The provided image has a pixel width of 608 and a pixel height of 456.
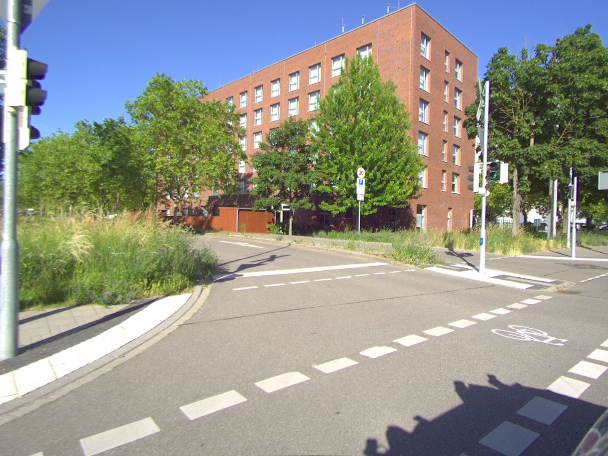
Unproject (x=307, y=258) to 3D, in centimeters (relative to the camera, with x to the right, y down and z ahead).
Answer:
(13, 95, 1234)

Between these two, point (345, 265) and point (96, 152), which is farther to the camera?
point (96, 152)

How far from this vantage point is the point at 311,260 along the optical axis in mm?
11812

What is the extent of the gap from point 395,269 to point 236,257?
4905 millimetres

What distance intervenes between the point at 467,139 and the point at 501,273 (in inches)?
1419

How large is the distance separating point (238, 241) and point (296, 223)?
1554cm

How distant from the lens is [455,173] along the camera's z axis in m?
40.4

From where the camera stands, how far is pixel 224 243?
1776 cm

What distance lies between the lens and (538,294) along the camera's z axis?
794cm

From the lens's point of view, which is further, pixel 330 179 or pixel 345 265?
pixel 330 179

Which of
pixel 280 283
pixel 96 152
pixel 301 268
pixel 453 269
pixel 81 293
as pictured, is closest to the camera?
pixel 81 293

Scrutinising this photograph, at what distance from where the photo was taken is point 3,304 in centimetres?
567

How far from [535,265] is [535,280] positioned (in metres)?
3.66

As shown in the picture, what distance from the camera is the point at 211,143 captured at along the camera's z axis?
113 ft

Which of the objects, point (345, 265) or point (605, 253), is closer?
point (345, 265)

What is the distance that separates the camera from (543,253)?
53.3ft

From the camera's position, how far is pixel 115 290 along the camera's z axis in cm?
623

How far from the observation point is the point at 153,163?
36243 millimetres

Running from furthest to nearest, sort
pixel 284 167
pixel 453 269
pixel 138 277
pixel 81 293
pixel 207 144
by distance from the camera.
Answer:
pixel 207 144, pixel 284 167, pixel 453 269, pixel 138 277, pixel 81 293

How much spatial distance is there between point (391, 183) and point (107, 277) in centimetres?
2066

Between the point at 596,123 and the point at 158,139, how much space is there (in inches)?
1411

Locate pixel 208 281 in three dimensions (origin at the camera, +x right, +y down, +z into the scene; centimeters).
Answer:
(-203, 109, 807)

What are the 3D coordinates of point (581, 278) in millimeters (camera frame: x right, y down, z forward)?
(7646, 1345, 10173)
